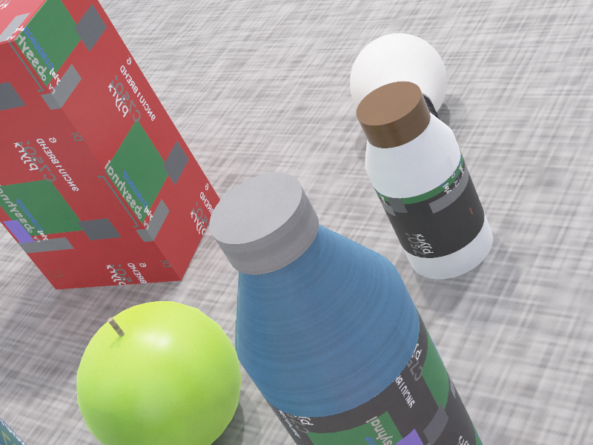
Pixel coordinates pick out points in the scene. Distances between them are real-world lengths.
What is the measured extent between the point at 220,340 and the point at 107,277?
0.509 feet

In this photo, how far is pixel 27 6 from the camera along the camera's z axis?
1.519 ft

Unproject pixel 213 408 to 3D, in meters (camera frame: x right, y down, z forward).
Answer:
(-0.035, 0.079, 0.409)

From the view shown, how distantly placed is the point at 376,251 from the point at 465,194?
0.072 metres

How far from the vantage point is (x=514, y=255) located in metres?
0.449

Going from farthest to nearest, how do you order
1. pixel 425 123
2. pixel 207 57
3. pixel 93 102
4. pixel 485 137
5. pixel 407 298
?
1. pixel 207 57
2. pixel 485 137
3. pixel 93 102
4. pixel 425 123
5. pixel 407 298

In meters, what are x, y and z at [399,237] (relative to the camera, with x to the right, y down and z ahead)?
(0.049, 0.007, 0.454)

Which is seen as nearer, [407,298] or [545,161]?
[407,298]

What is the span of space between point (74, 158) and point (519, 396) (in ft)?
0.815

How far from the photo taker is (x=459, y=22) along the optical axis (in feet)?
2.025

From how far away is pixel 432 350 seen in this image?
31.9 centimetres

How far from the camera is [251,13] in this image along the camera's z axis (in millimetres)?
750

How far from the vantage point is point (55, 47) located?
46.3cm

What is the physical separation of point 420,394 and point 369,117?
146 mm

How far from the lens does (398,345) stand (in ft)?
0.969

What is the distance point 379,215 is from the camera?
0.509 meters

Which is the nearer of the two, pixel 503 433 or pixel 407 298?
pixel 407 298
